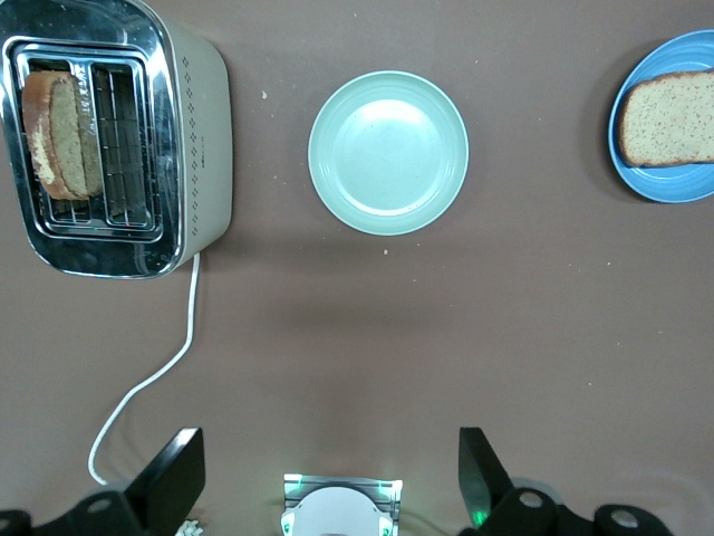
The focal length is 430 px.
If every pixel's y were replaced by height minus y, which side would the toaster land on, left or right?
Answer: left
If this photo were flipped vertically, which side would the toaster be on, right or left?
Answer: left
